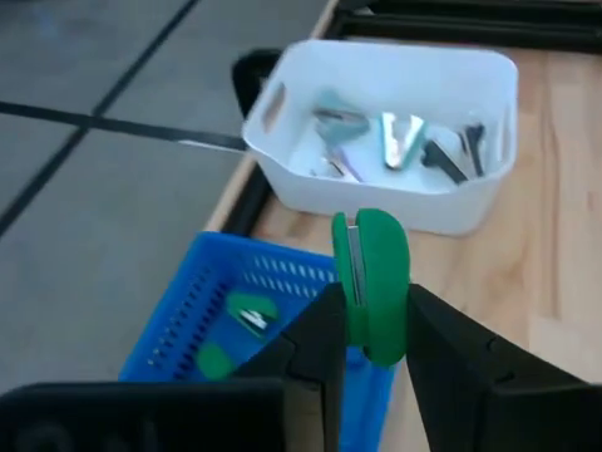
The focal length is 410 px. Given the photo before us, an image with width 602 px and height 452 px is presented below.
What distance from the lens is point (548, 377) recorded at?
56mm

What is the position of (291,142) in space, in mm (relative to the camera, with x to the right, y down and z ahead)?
(-8, -78, 386)

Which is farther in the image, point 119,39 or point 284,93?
point 119,39

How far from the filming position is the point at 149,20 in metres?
2.365

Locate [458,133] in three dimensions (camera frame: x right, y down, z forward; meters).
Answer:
(0.145, -0.085, 0.361)

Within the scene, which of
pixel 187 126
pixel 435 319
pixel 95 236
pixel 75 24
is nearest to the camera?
pixel 435 319

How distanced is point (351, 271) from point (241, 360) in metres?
0.211

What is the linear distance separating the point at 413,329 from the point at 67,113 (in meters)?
2.247

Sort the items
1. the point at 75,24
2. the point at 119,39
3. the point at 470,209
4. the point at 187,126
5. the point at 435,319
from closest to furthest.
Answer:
the point at 435,319 → the point at 470,209 → the point at 187,126 → the point at 119,39 → the point at 75,24

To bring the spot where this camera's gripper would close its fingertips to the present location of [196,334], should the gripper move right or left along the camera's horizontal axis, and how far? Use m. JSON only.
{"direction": "left", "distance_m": 0.094}

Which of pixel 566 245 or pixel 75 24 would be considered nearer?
pixel 566 245

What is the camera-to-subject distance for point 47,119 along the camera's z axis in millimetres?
1973

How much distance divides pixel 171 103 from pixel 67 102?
535 mm

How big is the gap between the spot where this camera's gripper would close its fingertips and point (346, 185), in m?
0.201

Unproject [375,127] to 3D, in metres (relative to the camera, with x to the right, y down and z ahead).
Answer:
(0.074, -0.096, 0.394)

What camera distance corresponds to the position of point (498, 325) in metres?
0.275

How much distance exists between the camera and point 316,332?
0.076 metres

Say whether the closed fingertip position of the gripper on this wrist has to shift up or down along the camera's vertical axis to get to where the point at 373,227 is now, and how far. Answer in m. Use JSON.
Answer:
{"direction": "up", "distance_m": 0.020}

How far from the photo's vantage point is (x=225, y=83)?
192.3cm

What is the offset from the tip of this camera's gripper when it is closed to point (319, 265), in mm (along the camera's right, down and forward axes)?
(-8, 6, 163)

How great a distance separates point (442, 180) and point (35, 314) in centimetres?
144.5

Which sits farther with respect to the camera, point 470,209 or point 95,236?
point 95,236

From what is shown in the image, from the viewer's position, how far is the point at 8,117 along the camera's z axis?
2032 mm

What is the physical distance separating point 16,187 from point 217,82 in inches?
36.70

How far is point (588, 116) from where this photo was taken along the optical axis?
366mm

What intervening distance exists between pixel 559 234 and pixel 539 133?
0.114 metres

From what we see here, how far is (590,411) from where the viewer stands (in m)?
0.035
